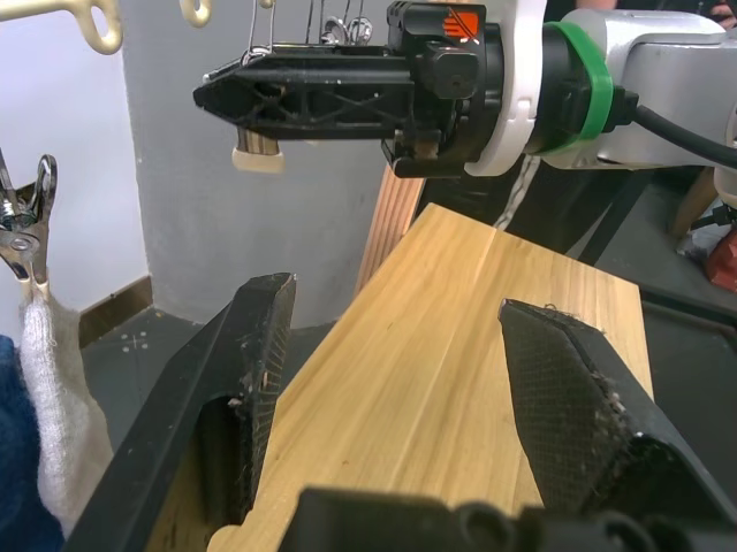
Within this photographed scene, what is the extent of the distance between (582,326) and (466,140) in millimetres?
101

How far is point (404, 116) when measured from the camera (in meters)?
0.152

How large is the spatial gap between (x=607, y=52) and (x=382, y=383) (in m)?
0.292

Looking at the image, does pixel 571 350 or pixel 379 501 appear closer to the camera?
pixel 379 501

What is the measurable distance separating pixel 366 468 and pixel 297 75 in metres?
0.273

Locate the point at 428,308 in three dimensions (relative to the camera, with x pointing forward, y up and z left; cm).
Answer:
(46.0, -3.5, -6.1)

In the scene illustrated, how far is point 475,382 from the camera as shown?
391 millimetres

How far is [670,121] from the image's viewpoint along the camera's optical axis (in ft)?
0.534

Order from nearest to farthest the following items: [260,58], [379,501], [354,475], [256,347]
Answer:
[379,501]
[256,347]
[260,58]
[354,475]

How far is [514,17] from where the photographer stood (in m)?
0.145

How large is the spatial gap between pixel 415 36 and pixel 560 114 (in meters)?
0.060

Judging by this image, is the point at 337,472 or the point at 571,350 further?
the point at 337,472

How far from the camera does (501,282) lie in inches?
19.80

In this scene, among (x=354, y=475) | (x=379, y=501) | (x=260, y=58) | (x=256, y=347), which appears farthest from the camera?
(x=354, y=475)

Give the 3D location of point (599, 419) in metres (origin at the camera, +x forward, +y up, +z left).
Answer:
(0.065, -0.021, -0.034)

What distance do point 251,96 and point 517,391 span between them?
11.3 cm

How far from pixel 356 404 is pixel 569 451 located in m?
0.306

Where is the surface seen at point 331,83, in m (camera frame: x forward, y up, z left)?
(0.138, 0.059, 0.012)

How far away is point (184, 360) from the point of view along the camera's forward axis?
0.067 meters

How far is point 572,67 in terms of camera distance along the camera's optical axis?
0.511ft

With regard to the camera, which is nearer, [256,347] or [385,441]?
[256,347]

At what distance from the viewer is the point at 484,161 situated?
17.2 cm

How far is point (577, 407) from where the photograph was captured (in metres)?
0.070
